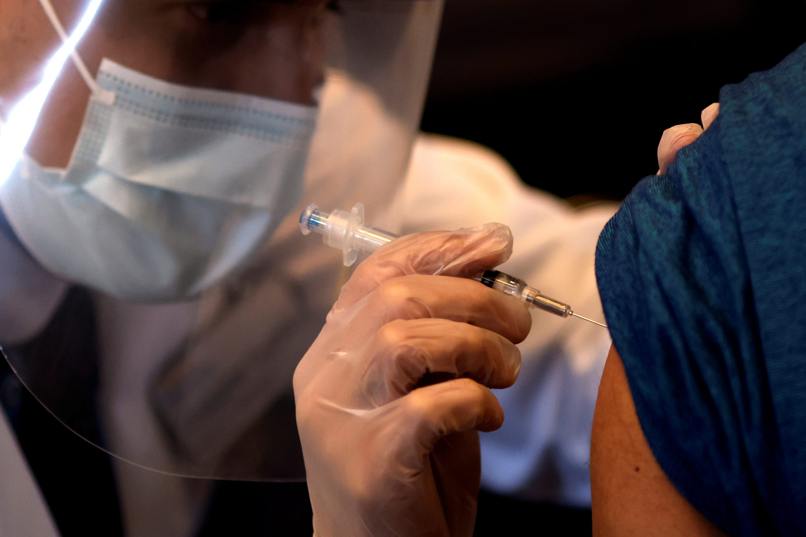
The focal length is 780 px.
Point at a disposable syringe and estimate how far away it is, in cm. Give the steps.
Pixel: (372, 239)
Opposite edges: (300, 215), (604, 326)
Size in the image = sqrt((604 - 300)^2 + (326 - 215)^2) = 324 px
Physical size: about 12.3 cm
Depth = focal length * physical size / size in the image = 780 * 12.3 / 324 = 29.6 cm
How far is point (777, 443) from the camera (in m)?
0.217
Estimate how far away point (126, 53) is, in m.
0.376
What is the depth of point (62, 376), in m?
0.360
